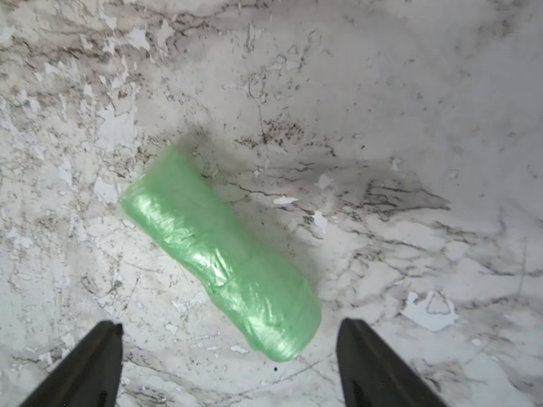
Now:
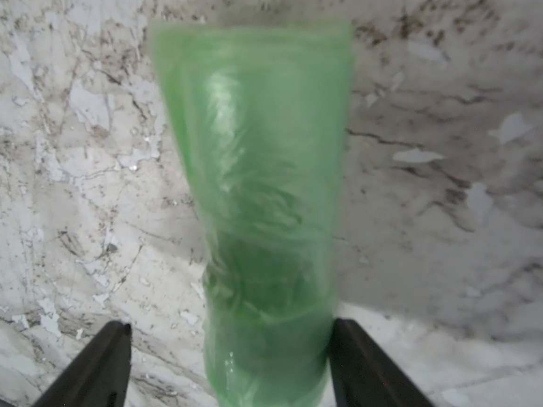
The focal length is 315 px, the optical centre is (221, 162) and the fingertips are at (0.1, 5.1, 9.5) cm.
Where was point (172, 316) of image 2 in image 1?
[159, 329]
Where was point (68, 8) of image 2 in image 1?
[95, 140]
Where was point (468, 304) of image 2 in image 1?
[333, 285]
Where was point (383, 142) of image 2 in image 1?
[266, 195]
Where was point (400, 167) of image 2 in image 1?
[278, 207]
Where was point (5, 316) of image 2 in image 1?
[33, 356]
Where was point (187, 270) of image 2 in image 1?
[168, 291]
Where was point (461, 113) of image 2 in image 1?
[299, 176]
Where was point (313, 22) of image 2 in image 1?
[223, 139]
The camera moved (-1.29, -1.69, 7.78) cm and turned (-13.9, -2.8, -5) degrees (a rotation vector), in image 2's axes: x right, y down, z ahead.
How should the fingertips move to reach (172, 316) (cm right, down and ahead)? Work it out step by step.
Match in image 1: (159, 329)
Lens distortion: small
Without the rotation = (159, 329) rotated by (13.9, 2.8, 5) degrees = (170, 235)
Disparity in y = 235 - 316 = -81 px
Pixels from centre = 235 - 162 = 73 px
Depth = (focal length * move down - pixels from centre * move ahead) / disparity = (315 * (-1.69) - 73 * 7.78) / (-81) = (-532.35 - 567.94) / (-81) = -1100.29 / (-81) = 13.6 cm
Right of the camera: about -2.2 cm
Down from the camera: about 6.2 cm
From the fingertips = (right, down, depth) - fingertips = (-2.2, 6.2, 13.6) - (0.1, 5.1, 9.5) = (-2.3, 1.1, 4.1) cm
Is that point where the fingertips would close? no
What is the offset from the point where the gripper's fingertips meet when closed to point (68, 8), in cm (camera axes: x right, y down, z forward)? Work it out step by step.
Match in image 1: (95, 140)
Lens distortion: small
Without the rotation = (95, 140) rotated by (13.9, 2.8, 5) degrees = (112, 51)
Disparity in x = 112 - 68 = 44 px
Pixels from centre = 112 - 221 = -109 px
Depth = (focal length * move right - pixels from centre * move ahead) / disparity = (315 * (-1.29) - (-109) * 7.78) / 44 = (-406.35 - (-848.02)) / 44 = 441.67 / 44 = 10.0 cm
Right of the camera: about -4.9 cm
Down from the camera: about -4.6 cm
From the fingertips = (right, down, depth) - fingertips = (-4.9, -4.6, 10.0) - (0.1, 5.1, 9.5) = (-5.0, -9.7, 0.5) cm
Is that point where the fingertips would close? no
